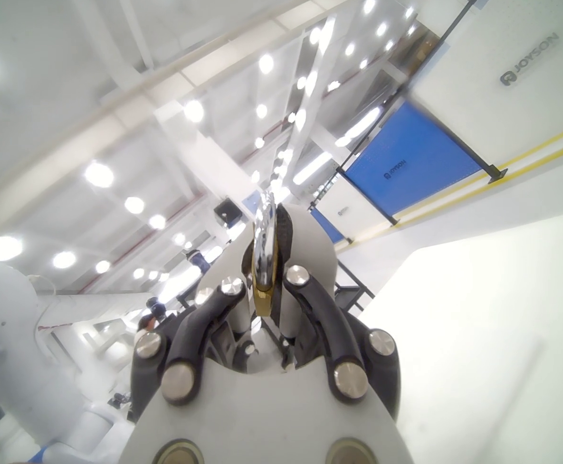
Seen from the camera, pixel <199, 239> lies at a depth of 672 cm.
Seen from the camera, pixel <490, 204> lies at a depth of 179 cm.
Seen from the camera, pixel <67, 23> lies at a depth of 242 cm.
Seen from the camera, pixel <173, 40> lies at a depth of 351 cm.
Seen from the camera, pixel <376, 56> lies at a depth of 647 cm.
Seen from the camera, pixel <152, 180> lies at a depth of 498 cm.
